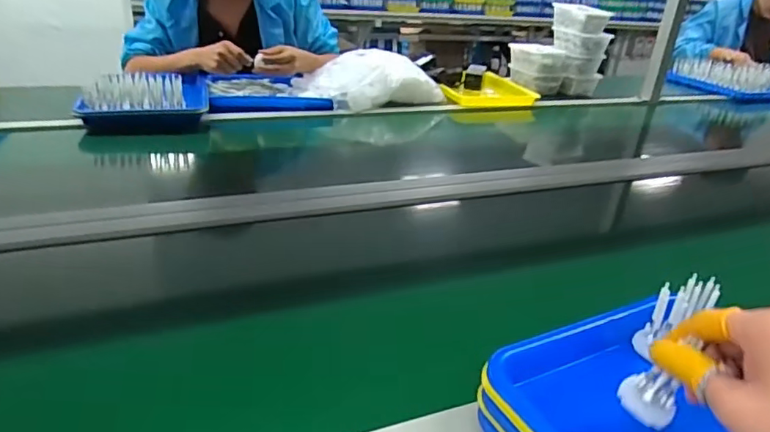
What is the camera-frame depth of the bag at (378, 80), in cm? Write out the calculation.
Edges: (293, 93), (431, 78)
True span across the view ≈ 34.5 cm
Apparent span = √((431 − 293)² + (93 − 78)²) = 139 px
Focal length ≈ 530 px
Distance = focal length × true span ÷ apparent span = 530 × 34.5 ÷ 139 = 131.5 cm
